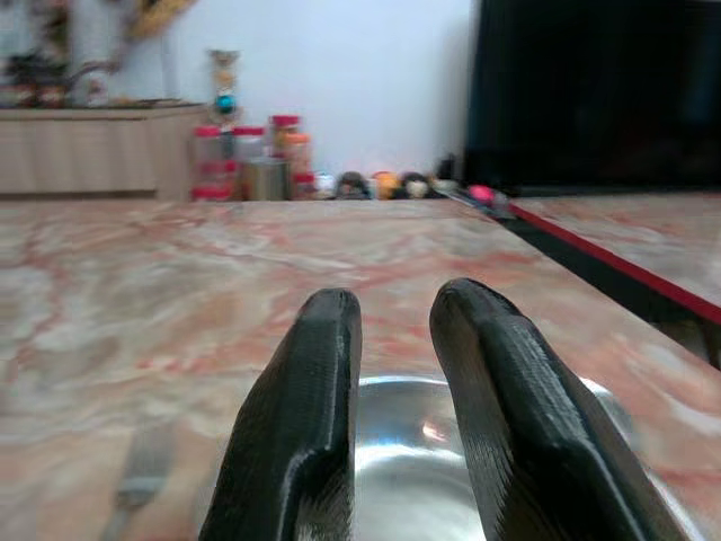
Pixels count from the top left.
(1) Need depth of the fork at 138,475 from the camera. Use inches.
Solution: 9.5 in.
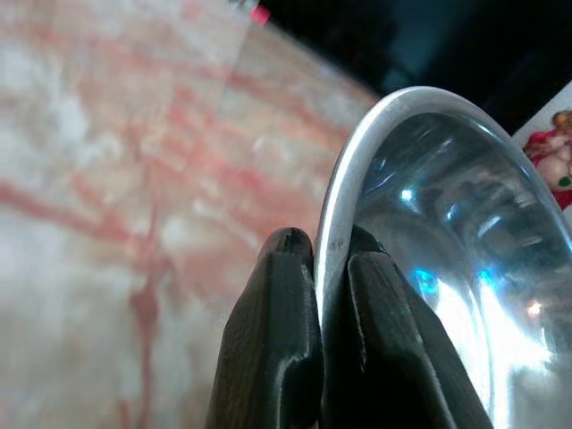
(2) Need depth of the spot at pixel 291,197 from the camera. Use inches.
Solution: 12.1 in.
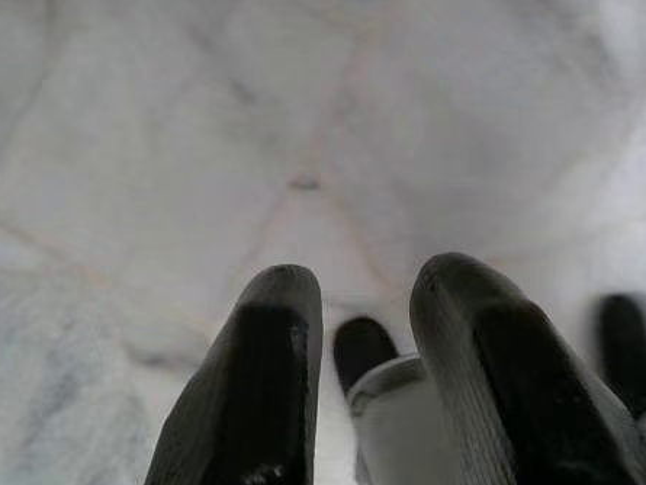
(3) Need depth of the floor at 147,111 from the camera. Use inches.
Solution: 27.3 in.
